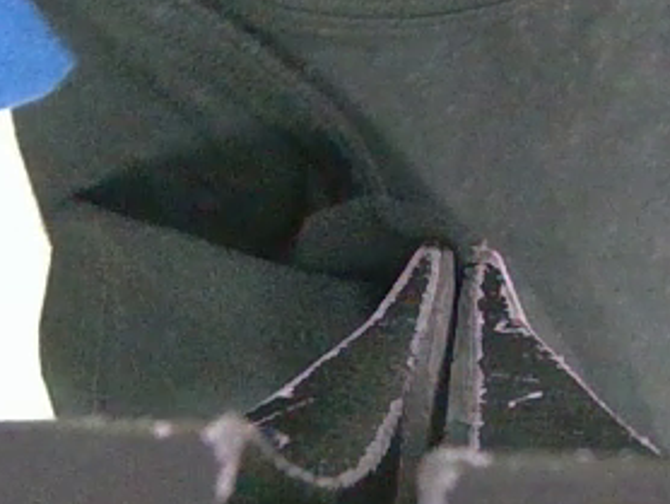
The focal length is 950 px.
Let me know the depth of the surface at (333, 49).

0.207 m.

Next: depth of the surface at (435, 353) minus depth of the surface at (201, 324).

-0.110 m.

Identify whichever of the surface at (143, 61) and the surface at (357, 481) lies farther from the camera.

The surface at (143, 61).

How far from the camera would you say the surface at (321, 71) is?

0.209 m.

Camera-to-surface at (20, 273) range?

0.220 m.

